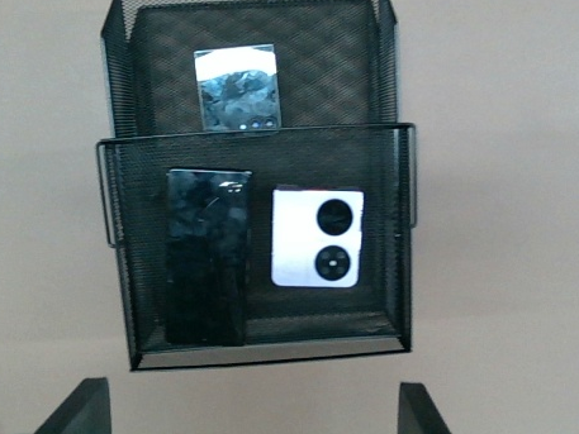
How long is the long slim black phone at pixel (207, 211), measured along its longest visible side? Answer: around 158 millimeters
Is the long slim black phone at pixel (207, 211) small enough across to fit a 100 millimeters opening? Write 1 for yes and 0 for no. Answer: 1
